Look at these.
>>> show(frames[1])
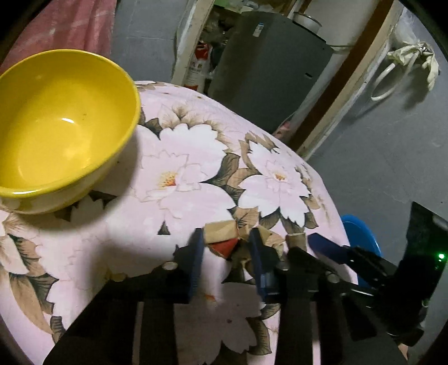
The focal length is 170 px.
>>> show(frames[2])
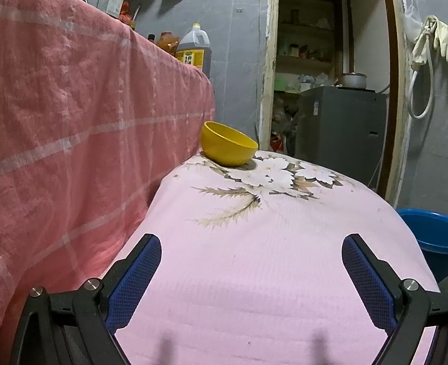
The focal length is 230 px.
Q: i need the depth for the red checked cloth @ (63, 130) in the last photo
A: 158 mm
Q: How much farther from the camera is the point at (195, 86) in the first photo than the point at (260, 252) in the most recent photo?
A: 1003 mm
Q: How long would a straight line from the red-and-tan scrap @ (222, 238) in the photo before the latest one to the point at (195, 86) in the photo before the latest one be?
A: 1430 mm
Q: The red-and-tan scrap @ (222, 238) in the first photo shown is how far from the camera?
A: 126 mm
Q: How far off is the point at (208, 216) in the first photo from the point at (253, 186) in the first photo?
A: 58 mm
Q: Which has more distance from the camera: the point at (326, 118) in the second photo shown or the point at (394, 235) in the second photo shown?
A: the point at (326, 118) in the second photo shown
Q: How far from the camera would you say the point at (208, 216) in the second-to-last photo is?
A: 139 mm
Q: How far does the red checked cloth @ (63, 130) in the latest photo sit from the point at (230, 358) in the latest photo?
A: 215 mm
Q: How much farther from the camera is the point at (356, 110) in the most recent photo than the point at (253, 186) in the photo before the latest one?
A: 1012 mm
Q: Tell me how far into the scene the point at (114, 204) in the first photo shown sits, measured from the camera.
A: 106 mm
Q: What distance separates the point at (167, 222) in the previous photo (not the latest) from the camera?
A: 122 mm
